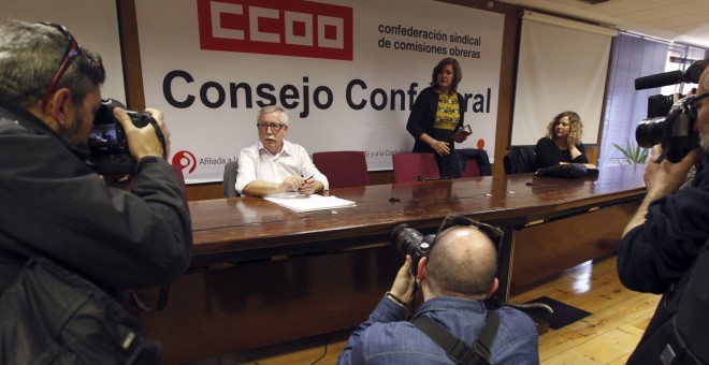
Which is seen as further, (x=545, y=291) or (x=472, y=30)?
(x=472, y=30)

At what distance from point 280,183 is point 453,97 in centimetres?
195

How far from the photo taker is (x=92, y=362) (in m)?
0.57

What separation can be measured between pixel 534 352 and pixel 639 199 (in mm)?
2596

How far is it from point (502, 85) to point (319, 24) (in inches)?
94.1

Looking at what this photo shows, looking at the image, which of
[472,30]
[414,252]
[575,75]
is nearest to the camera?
[414,252]

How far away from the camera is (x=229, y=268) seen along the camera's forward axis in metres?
1.50

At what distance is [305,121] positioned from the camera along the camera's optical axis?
3.43m

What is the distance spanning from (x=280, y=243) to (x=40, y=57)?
0.86 metres

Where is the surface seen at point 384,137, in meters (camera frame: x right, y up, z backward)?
(0.30, 0.45, -3.85)

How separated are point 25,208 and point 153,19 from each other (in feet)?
8.98

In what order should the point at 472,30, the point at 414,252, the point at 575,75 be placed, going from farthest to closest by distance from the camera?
the point at 575,75
the point at 472,30
the point at 414,252

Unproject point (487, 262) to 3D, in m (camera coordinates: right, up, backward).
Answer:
(0.29, -0.17, -0.82)

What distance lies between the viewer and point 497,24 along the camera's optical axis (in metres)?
4.23

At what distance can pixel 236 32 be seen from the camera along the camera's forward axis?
301 cm

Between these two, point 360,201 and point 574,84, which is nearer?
point 360,201

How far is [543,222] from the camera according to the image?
7.22 feet

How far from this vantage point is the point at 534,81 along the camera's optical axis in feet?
15.4

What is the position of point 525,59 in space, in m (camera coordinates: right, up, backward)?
(2.06, 1.48, -4.54)

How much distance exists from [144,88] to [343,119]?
65.3 inches

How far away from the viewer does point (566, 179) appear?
2.67 m

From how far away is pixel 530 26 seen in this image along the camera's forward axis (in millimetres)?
4469
